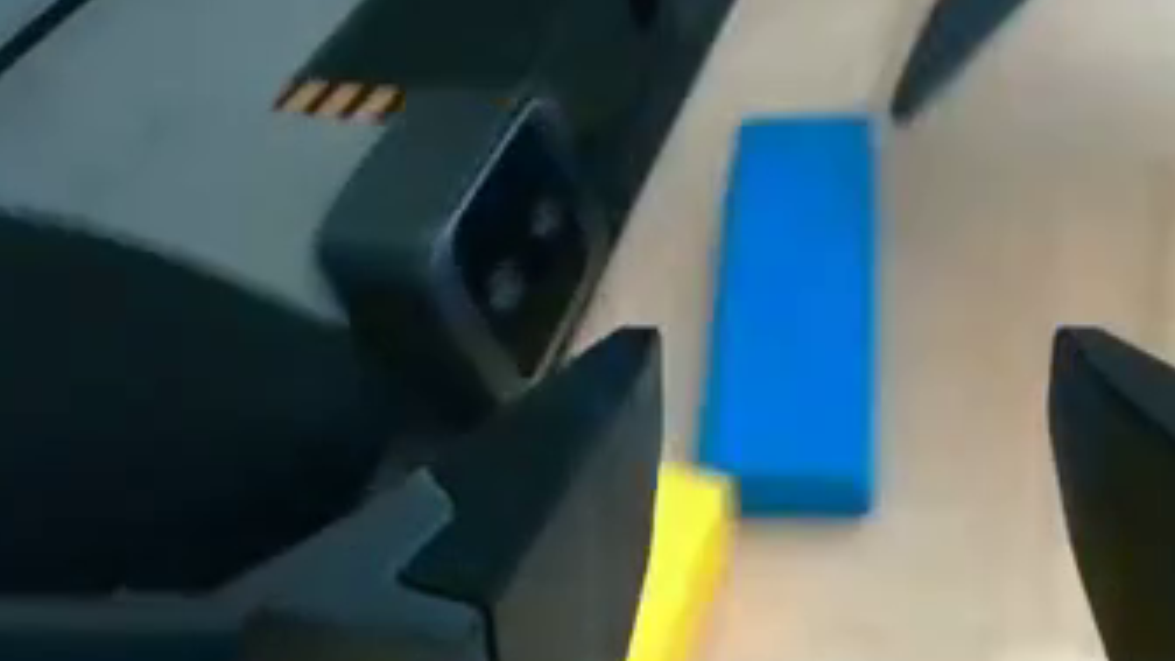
width of the blue block @ (792, 327) (cm) = 3.0
